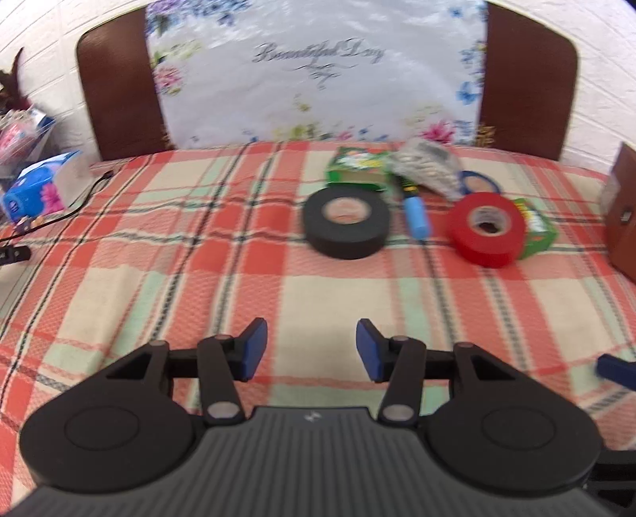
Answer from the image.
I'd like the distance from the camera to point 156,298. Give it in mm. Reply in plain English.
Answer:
Along the camera's viewing axis, point 156,298 is 197 mm out.
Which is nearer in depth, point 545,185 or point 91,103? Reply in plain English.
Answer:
Looking at point 545,185 and point 91,103, the camera sits closer to point 545,185.
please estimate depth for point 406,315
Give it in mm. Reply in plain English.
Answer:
The camera is separated from point 406,315 by 180 mm.
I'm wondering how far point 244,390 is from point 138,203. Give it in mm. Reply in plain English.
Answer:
The distance of point 138,203 from point 244,390 is about 247 mm.
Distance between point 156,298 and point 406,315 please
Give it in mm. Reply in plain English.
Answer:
The Euclidean distance from point 156,298 to point 406,315 measures 175 mm.
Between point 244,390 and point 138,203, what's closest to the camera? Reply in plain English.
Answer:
Point 244,390 and point 138,203 differ in depth, and the closer of them is point 244,390.
